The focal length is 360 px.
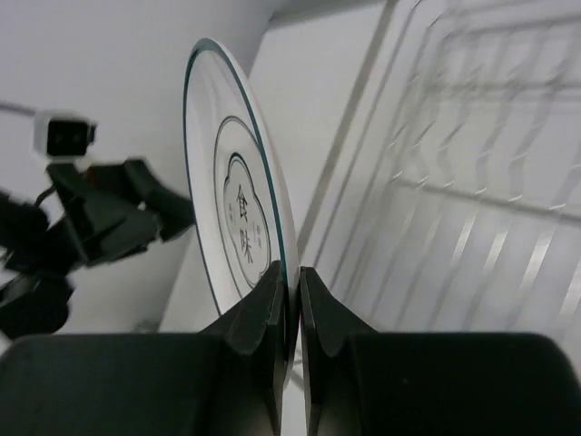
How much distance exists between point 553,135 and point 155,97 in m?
0.722

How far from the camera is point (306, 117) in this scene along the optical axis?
57.0 cm

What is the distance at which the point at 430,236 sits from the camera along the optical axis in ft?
1.233

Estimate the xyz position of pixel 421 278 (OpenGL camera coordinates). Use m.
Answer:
(0.129, -0.058, -0.371)

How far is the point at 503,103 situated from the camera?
1.174 ft

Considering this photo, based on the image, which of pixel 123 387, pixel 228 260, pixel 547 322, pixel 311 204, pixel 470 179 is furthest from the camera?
pixel 311 204

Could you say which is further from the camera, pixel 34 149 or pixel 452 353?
pixel 34 149

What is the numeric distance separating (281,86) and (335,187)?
0.866 feet

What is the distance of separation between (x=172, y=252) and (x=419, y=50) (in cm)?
67.4

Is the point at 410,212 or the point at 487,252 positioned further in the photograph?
the point at 410,212

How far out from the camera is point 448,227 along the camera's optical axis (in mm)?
365

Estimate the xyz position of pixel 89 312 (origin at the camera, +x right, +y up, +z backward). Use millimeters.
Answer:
(-458, -197, -780)

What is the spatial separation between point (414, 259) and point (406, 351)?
1.207 ft

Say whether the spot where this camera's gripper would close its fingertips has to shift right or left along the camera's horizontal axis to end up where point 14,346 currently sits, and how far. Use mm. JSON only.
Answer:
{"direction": "left", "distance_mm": 24}

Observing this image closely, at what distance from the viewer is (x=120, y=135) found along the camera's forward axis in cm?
73.6

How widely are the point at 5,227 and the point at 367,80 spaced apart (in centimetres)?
45.8

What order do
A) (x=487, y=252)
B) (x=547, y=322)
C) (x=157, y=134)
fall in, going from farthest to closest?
(x=157, y=134), (x=487, y=252), (x=547, y=322)

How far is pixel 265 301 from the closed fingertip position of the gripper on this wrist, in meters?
0.047

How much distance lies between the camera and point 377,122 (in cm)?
46.7

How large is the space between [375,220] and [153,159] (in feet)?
1.850

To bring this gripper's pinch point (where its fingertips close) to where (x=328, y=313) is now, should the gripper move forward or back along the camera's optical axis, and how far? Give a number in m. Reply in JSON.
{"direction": "back", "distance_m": 0.057}

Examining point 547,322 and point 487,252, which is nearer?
point 547,322

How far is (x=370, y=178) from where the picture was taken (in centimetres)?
45.0

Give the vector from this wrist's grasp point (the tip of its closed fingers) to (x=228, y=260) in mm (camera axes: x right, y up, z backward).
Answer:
(-42, -3, -84)

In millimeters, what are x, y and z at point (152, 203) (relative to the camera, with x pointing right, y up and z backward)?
(-144, 18, -355)

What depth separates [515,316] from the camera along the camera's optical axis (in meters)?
0.304

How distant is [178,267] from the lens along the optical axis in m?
0.880
